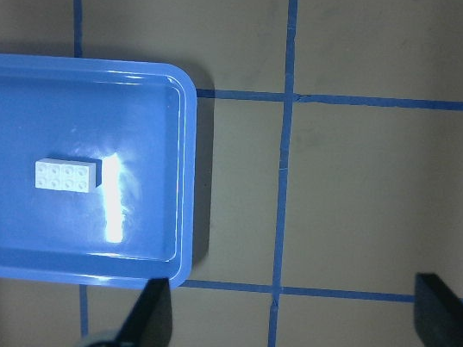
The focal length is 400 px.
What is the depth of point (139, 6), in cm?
45.3
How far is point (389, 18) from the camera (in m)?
0.441
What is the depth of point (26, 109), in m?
0.478
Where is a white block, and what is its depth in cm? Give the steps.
Position in the image: (54, 174)
Edges: (35, 173), (94, 178)
Size in pixels = sqrt((94 - 35)**2 + (178 - 173)**2) = 59 px
Physical size ~ 6.8 cm
Distance = focal length * physical size / size in pixels = 400 * 6.8 / 59 = 46.1 cm
